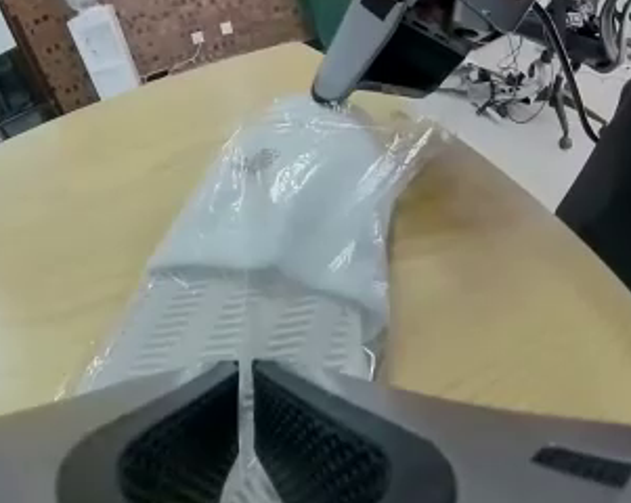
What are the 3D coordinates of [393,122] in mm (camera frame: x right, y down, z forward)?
(73, -114, 276)

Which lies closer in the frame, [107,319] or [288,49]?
[107,319]

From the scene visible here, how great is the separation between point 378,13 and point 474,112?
184.4 centimetres

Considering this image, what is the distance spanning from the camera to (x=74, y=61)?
1.72m

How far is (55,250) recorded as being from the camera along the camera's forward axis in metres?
0.20

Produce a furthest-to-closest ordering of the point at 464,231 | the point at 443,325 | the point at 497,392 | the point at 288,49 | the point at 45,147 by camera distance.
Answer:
the point at 288,49
the point at 45,147
the point at 464,231
the point at 443,325
the point at 497,392

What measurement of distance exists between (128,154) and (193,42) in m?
2.53

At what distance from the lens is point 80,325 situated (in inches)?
6.26

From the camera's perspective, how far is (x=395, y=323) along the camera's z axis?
0.528ft

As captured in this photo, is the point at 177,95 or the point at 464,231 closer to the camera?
the point at 464,231

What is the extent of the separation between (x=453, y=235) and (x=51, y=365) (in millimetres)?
252

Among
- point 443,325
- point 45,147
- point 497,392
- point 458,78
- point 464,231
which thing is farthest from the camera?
point 458,78

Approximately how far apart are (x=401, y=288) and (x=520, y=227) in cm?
9.5

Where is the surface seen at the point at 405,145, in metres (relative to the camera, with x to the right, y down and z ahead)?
(0.074, -0.083, 0.248)

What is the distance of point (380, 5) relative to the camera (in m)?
0.16

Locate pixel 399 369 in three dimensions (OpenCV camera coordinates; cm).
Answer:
(3.9, 5.4, 14.7)

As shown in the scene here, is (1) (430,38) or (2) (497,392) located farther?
(1) (430,38)

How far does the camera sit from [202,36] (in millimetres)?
2094

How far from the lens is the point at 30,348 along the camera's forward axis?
0.480 ft

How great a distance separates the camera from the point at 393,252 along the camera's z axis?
0.19 metres

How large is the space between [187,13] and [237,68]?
7.632 feet

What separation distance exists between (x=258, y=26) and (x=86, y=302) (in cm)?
285.1

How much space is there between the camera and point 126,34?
1795mm
